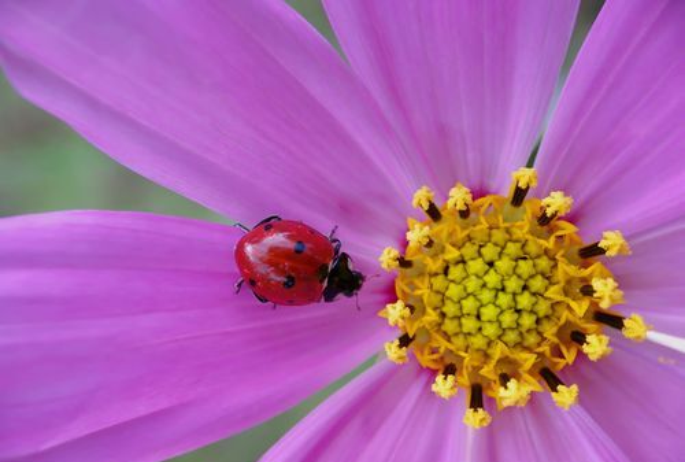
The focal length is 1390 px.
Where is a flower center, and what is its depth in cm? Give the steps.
Location: (503, 295)
Endpoints: (382, 265), (645, 325)
Span in pixels = √((645 − 382)² + (325 − 265)²) = 270 px
Real span ≈ 1.5 cm
Distance from the camera = focal length × real span / span in pixels = 1390 × 1.5 / 270 = 7.7 cm
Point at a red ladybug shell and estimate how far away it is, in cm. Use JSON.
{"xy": [285, 262], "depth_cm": 7.6}
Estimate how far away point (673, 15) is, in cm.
7.3
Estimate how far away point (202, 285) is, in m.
0.077
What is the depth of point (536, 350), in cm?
7.9
